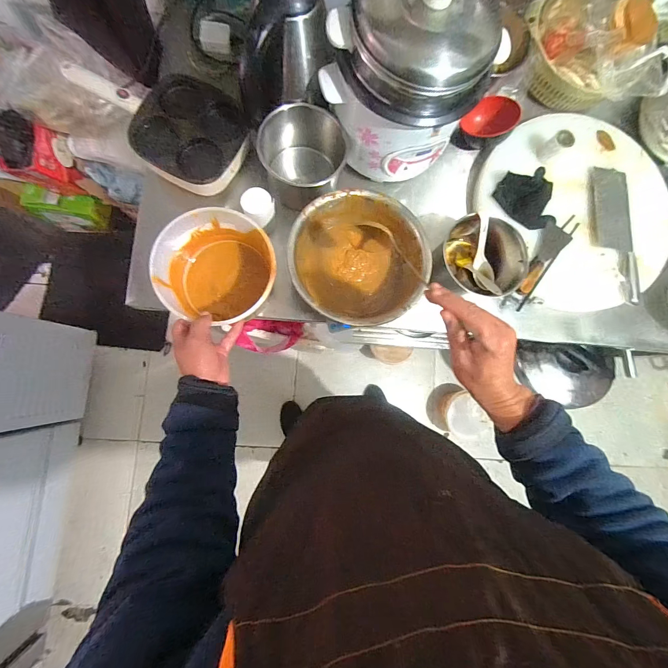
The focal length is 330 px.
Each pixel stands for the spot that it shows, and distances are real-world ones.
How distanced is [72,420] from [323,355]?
0.89 meters

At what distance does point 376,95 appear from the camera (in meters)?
0.50

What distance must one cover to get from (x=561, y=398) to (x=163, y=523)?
1.13m

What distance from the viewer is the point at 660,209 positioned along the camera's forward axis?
69.3 centimetres

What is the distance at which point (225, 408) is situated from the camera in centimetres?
44.4

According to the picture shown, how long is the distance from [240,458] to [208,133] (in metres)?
1.11

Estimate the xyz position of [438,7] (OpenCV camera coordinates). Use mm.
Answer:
(135, -422, 424)

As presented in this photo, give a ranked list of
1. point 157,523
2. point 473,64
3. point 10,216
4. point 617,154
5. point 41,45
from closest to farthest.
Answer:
point 157,523, point 473,64, point 617,154, point 41,45, point 10,216

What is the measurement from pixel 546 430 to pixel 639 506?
0.10 metres

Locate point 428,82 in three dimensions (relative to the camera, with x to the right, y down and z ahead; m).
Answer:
(0.140, -0.374, 0.488)

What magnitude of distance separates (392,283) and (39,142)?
1163 millimetres

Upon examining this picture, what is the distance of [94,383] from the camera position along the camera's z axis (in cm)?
124.6

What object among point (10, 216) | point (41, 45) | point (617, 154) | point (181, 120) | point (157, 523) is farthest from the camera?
point (10, 216)

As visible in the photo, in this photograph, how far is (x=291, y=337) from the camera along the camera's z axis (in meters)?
0.99

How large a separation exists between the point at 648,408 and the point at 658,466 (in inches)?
9.87

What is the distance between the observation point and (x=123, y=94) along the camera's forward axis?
59.3cm

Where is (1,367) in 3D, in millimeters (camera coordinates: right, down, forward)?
(-816, 83, 804)

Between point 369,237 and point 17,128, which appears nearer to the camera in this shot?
point 369,237

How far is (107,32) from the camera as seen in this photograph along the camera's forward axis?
2.365ft

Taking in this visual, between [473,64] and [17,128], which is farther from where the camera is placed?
[17,128]

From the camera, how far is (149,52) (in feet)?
2.39

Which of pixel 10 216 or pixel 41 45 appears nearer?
pixel 41 45

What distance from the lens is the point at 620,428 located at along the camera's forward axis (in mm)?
1492
